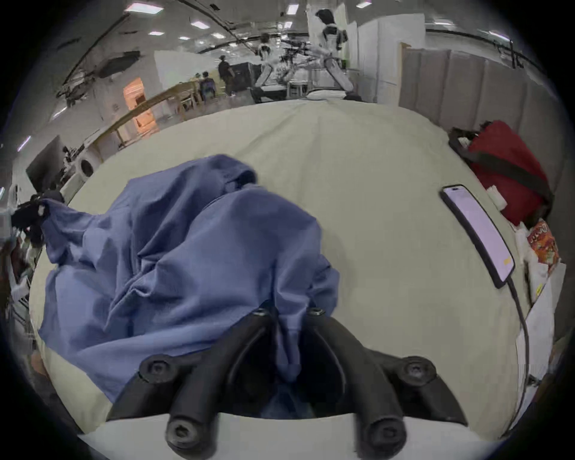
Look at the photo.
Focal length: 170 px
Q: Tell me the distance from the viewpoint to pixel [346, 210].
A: ~172 mm
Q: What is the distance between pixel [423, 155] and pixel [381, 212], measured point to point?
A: ~223 mm
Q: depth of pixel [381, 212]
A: ~166 mm
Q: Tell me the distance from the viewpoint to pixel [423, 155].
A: ~242 mm
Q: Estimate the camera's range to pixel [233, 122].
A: ~432 mm
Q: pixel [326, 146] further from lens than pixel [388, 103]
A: no
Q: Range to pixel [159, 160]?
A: ~322 mm
